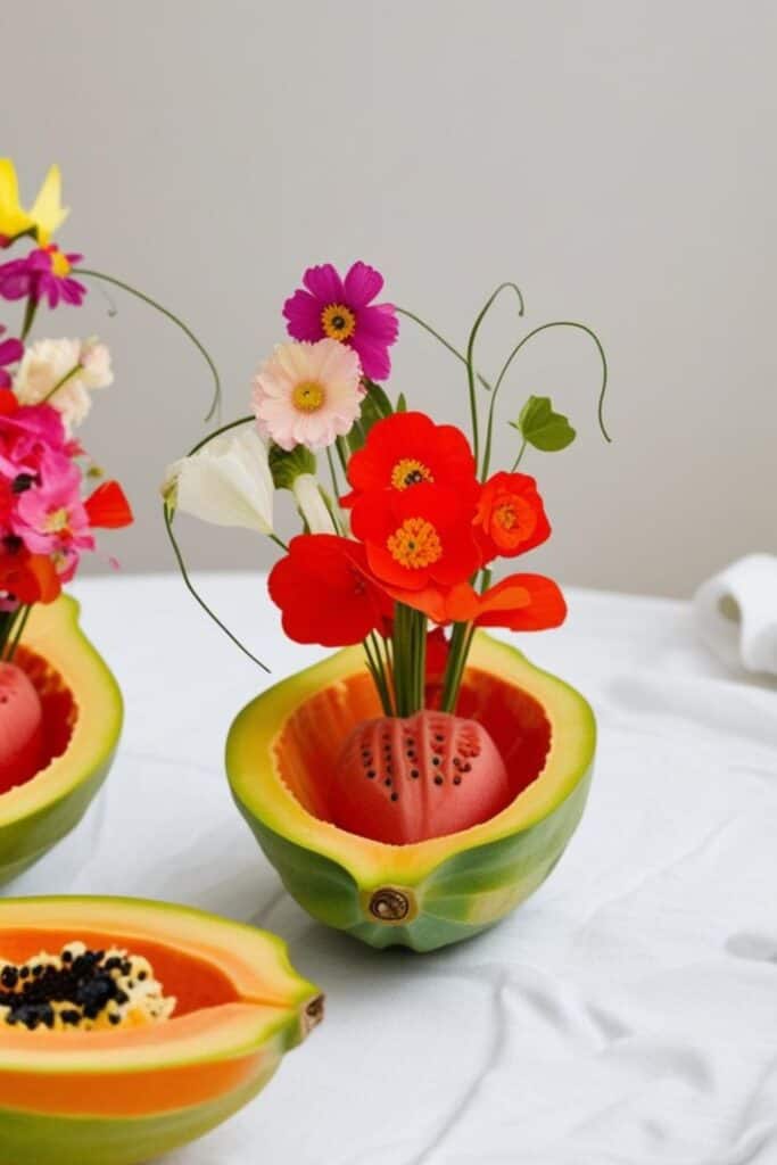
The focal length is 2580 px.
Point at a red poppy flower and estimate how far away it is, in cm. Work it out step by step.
Position in the image: (494, 602)
Endpoints: (391, 593), (564, 604)
Apparent size = sqrt((564 - 391)^2 + (604 - 593)^2) = 173 px
Physical size ≈ 6.6 cm
Depth = focal length * physical size / apparent size = 2580 * 6.6 / 173 = 98.4 cm
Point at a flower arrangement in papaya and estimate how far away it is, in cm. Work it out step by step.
Position in the image: (380, 492)
Endpoints: (286, 299), (456, 697)
Apparent size = sqrt((456 - 286)^2 + (697 - 299)^2) = 433 px
Physical size ≈ 16.5 cm
Depth = focal length * physical size / apparent size = 2580 * 16.5 / 433 = 98.3 cm
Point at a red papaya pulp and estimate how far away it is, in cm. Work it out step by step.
Position in the image: (419, 777)
Endpoints: (330, 791), (504, 768)
Apparent size = sqrt((504 - 330)^2 + (791 - 768)^2) = 176 px
Physical size ≈ 6.9 cm
Depth = focal length * physical size / apparent size = 2580 * 6.9 / 176 = 101.1 cm
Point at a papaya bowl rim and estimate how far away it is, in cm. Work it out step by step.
Position in the image: (431, 852)
Endpoints: (232, 785), (595, 746)
Apparent size = sqrt((595 - 232)^2 + (785 - 746)^2) = 365 px
Physical size ≈ 14.2 cm
Depth = focal length * physical size / apparent size = 2580 * 14.2 / 365 = 100.4 cm
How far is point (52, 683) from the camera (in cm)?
111.8
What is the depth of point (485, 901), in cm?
97.6
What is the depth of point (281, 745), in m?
1.043
